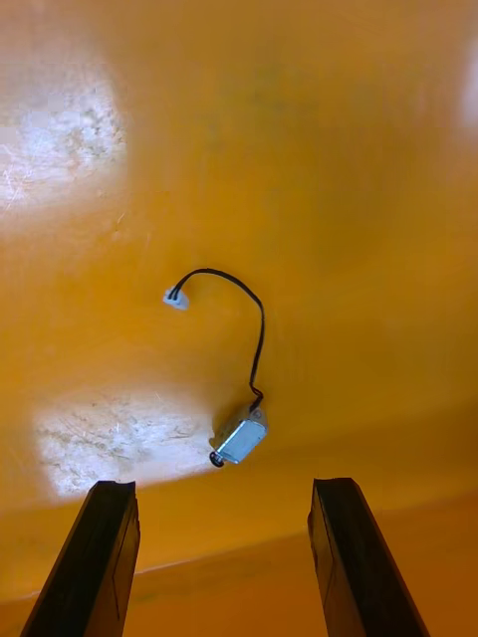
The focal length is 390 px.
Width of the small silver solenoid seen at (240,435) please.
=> roughly 0.014 m
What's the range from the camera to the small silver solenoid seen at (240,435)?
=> roughly 0.144 m
